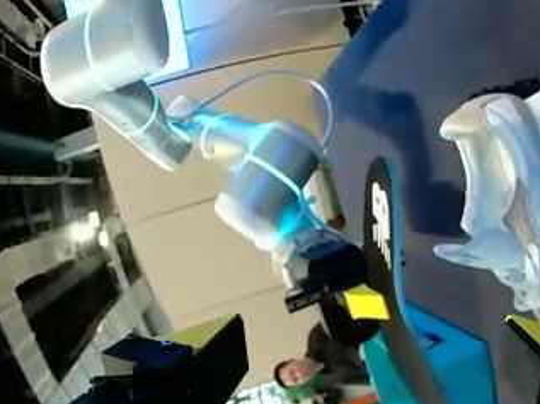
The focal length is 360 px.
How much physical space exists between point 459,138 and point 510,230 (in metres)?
0.113

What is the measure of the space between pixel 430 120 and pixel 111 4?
50.6 cm

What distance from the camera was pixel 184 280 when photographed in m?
2.452

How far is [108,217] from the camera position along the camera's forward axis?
625.3cm

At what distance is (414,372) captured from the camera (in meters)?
0.253

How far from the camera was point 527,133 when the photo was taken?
261mm

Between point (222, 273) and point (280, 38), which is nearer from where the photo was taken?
point (280, 38)

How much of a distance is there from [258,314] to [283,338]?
284mm

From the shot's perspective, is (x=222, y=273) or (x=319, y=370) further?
(x=222, y=273)

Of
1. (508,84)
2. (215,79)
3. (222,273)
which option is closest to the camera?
(508,84)

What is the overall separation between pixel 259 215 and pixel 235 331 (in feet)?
1.305

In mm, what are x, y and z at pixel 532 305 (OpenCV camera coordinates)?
(243, 106, 267)

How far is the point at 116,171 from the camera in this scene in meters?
2.215

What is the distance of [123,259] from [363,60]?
21.407 feet

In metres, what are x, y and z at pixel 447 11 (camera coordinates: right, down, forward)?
(0.225, -0.263, 0.395)

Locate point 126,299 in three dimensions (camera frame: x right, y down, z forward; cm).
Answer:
(-284.5, 181.5, 640.2)

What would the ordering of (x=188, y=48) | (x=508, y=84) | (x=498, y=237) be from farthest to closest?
(x=188, y=48) → (x=508, y=84) → (x=498, y=237)

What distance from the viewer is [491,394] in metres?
0.514

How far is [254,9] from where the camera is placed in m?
2.199

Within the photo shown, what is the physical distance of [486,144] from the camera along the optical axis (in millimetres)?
330

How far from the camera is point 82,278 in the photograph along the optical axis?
235.09 inches

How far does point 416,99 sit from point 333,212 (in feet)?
5.167

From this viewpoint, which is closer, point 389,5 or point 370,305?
point 370,305
